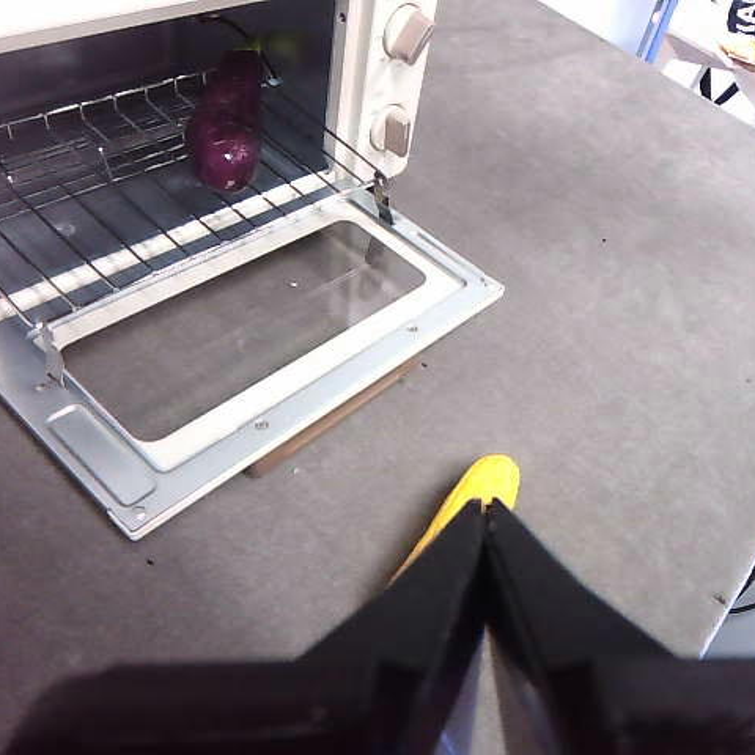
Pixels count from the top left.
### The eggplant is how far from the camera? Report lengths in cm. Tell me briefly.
The eggplant appears at a camera distance of 44.7cm.

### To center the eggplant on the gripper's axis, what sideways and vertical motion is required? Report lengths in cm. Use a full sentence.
The sideways and vertical offset from the gripper's axis to the eggplant is 16.3cm left and 5.8cm up.

